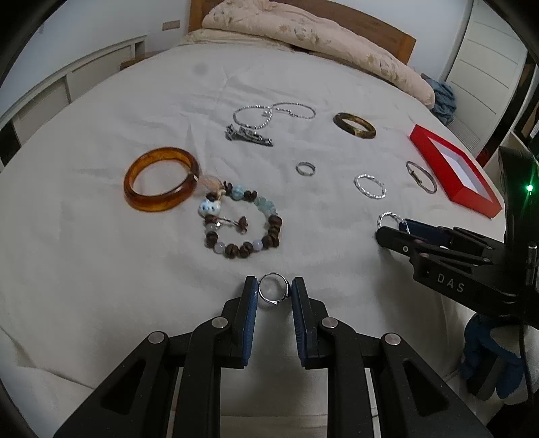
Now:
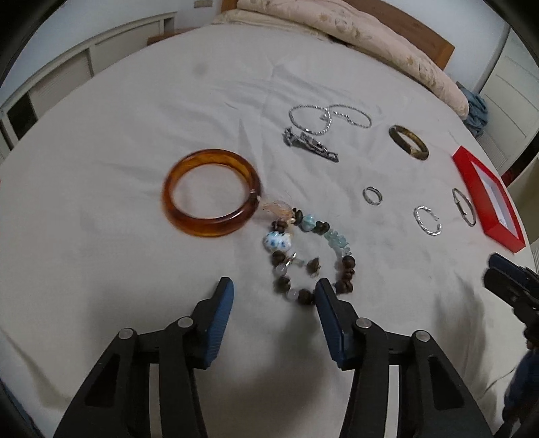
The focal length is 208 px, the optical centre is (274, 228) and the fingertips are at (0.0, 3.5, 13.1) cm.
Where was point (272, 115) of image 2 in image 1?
[218, 118]
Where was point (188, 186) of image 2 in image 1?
[143, 178]
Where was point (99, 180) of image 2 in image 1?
[75, 182]
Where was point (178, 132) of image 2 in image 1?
[137, 139]
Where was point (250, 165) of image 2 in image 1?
[191, 155]
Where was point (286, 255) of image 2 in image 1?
[215, 217]
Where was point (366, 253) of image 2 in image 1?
[294, 213]
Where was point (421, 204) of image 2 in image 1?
[363, 173]
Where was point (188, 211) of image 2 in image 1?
[142, 194]
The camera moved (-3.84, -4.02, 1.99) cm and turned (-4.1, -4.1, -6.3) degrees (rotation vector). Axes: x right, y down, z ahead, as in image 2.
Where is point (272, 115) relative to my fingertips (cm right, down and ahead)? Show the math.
Match in image 1: (218, 118)
Lens distortion: too large to triangulate
Depth by eye: about 21.3 cm
Right of the camera: about -0.2 cm
Down from the camera: about -12.9 cm
Offset = (right, down, depth) - fingertips = (-0.2, -12.9, 21.3) - (0.0, 3.5, 13.1) = (-0.2, -16.4, 8.2) cm
If I closed now, would that point be between the fingertips? no
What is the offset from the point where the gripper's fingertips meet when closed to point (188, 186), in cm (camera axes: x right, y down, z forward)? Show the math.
Match in image 1: (143, 178)
Lens distortion: too large to triangulate
Depth by eye: about 14.8 cm
Right of the camera: about -6.6 cm
Down from the camera: about -3.2 cm
Offset = (right, down, depth) - fingertips = (-6.6, -3.2, 14.8) - (0.0, 3.5, 13.1) = (-6.6, -6.7, 1.7) cm
If I closed now, would that point be between the fingertips? no
